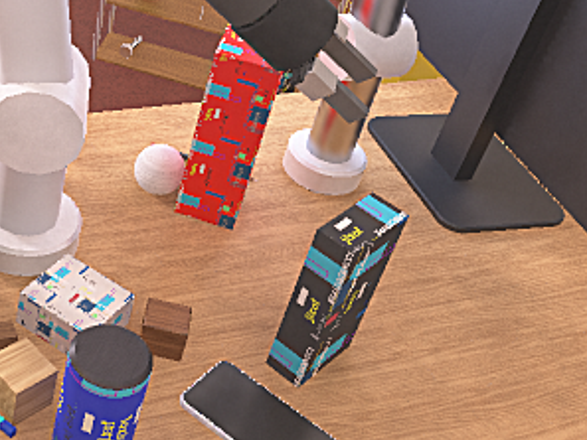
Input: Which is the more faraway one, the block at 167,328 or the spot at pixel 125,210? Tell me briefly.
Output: The spot at pixel 125,210 is the more distant one.
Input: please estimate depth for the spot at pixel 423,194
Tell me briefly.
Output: The spot at pixel 423,194 sits about 123.6 cm away.
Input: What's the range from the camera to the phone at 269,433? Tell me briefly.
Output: The depth is 89.6 cm.
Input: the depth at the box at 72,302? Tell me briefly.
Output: Roughly 89.8 cm.
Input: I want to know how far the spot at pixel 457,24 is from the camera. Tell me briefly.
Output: 128.8 cm, roughly.
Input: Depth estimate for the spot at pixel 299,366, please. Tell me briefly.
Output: 94.3 cm or so.
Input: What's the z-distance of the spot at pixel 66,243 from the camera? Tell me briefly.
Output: 96.7 cm.
